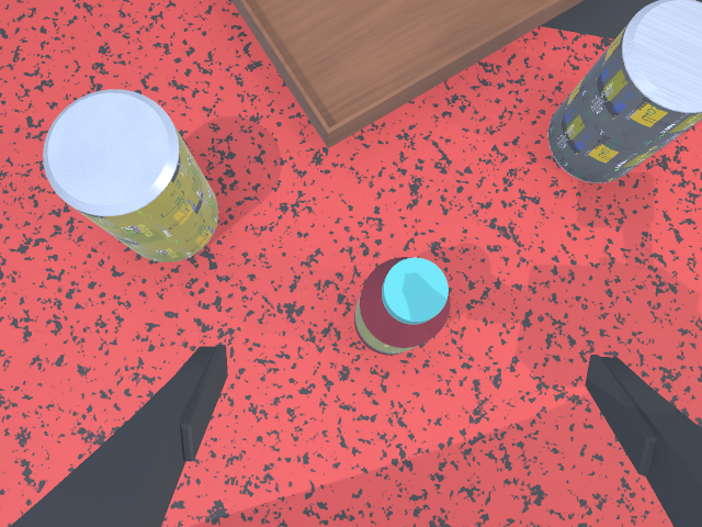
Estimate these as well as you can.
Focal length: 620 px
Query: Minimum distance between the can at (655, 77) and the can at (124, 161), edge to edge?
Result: 23 cm
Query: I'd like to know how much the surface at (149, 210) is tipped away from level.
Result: 89 degrees
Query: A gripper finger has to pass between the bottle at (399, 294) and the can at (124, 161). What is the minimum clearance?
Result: 11 cm
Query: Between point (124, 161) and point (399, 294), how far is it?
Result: 15 cm
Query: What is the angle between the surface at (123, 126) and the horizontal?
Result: 0 degrees
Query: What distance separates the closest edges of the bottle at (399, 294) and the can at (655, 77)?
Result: 14 cm
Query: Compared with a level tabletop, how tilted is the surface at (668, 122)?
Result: 90 degrees
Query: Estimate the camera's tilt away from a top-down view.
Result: 11 degrees
